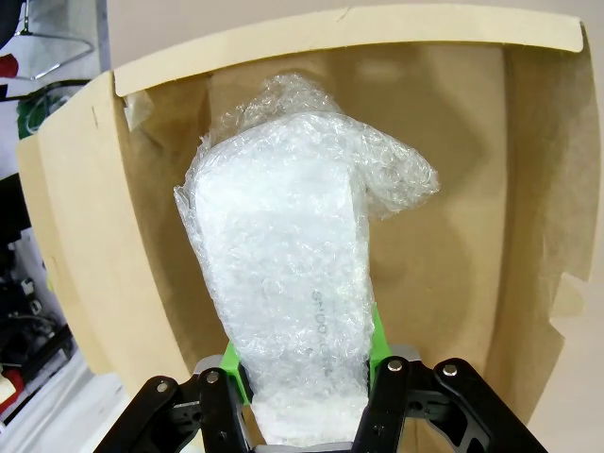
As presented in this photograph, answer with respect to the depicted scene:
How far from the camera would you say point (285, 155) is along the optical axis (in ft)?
0.292

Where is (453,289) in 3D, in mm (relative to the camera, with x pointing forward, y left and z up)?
(211, -98, -38)

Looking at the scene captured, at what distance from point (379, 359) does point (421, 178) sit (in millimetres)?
63

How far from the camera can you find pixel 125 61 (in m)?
0.197

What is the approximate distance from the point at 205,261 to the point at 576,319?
0.162 m

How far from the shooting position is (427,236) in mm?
201

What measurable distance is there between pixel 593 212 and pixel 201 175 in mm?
142

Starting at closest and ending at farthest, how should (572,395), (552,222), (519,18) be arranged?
(519,18), (552,222), (572,395)

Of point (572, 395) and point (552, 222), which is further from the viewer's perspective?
point (572, 395)

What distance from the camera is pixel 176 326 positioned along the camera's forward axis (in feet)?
0.516

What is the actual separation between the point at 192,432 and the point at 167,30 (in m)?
0.223

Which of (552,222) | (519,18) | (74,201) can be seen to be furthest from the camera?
(74,201)

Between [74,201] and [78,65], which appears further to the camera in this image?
[78,65]

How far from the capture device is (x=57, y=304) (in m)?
1.653

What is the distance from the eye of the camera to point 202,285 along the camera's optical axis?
17.7 cm

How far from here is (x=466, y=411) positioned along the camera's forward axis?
0.082 metres

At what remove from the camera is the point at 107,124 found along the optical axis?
0.124 m

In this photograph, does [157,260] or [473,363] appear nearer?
[157,260]

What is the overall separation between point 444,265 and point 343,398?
0.395 feet

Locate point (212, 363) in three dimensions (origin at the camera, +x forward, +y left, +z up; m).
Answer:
(0.118, 0.034, -0.049)

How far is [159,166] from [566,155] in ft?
0.599

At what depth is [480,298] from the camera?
0.209 meters

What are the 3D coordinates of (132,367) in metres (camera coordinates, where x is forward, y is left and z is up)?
(0.197, 0.115, -0.090)
